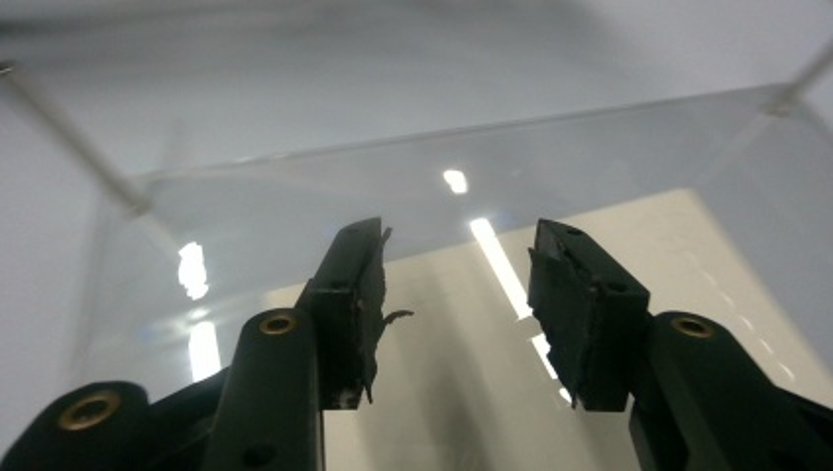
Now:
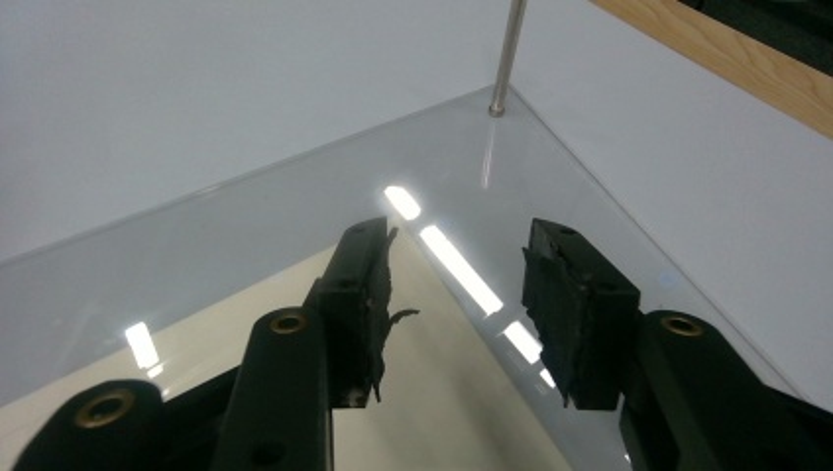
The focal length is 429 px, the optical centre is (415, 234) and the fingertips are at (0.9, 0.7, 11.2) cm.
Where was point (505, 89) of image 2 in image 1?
[798, 93]
